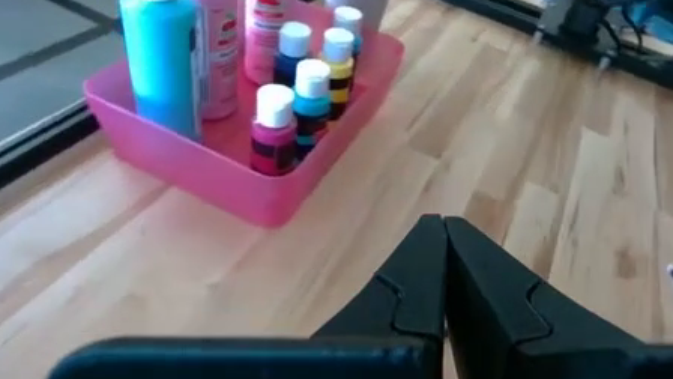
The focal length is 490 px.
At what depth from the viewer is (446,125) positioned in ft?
1.737

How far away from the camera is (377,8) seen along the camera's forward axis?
0.541 meters

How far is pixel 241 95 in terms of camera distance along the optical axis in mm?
514

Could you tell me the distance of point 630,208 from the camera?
1.551 feet

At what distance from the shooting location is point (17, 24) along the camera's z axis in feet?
6.759

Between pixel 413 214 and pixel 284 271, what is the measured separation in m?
0.126

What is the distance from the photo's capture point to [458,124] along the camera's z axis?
1.755 ft

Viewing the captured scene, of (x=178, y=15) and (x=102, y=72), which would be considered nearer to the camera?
(x=178, y=15)

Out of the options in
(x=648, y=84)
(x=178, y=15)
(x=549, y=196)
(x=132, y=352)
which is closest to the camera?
(x=132, y=352)

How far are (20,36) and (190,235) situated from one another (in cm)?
205.9

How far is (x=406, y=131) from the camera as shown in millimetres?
514

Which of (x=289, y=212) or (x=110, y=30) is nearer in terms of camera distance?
(x=289, y=212)

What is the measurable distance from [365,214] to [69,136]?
258 millimetres

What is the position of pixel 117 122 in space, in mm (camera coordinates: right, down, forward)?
(-167, -52, 395)

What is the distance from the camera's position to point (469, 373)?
81 millimetres

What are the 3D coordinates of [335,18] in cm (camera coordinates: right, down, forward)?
(0.0, -16.6, 46.9)

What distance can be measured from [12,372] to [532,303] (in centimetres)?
33.4

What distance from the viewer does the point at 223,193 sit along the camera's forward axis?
0.392 m

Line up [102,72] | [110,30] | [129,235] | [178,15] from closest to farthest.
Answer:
[178,15], [129,235], [102,72], [110,30]

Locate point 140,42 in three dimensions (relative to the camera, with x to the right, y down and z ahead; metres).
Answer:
(-0.139, -0.105, 0.361)

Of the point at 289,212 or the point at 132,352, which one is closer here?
the point at 132,352

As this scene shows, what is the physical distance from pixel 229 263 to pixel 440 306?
1.061 feet

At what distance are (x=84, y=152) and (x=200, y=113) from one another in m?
0.101
